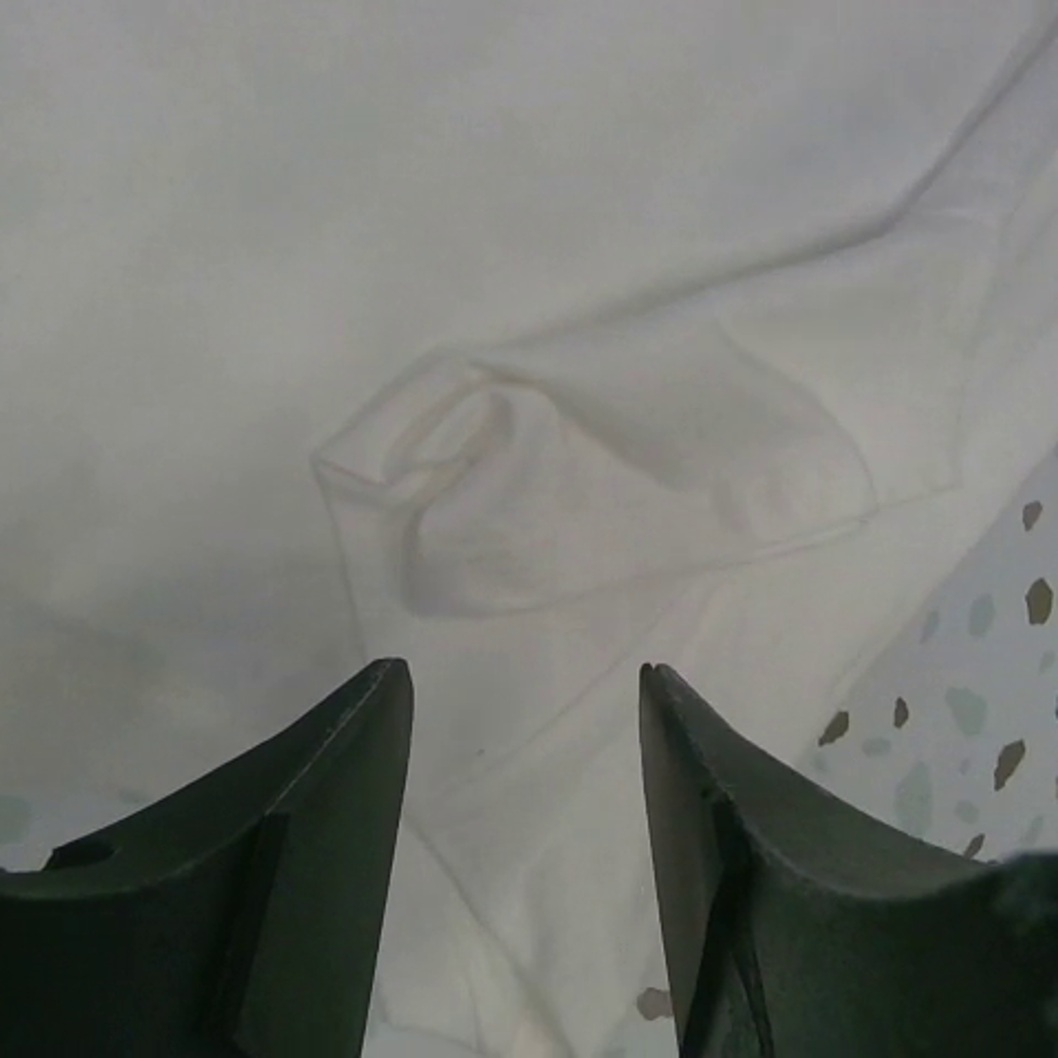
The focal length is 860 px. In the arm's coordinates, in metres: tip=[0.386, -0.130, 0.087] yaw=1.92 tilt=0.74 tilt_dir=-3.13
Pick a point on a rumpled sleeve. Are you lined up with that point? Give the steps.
Rumpled sleeve: at (600, 463)
Going straight down, the gripper lands at: (447, 587)
Gap right in the picture ≈ 0.041 m
Gap up in the picture ≈ 0.031 m
Picture right, in the arm's axes = (cos(yaw), sin(yaw)) = (cos(1.92), sin(1.92)) = (-0.342, 0.940)
Picture up, in the arm's axes = (-sin(yaw), cos(yaw)) = (-0.940, -0.342)
Move = gap right · picture right + gap up · picture up = 0.041 · (-0.342, 0.940) + 0.031 · (-0.940, -0.342) = (-0.043, 0.028) m
New position = tip + move = (0.386, -0.130) + (-0.043, 0.028) = (0.343, -0.102) m
Length of the move = √((-0.043)² + 0.028²) = 0.051 m
Lined up (within 0.02 m)? 0.051 ≥ 0.02, so no
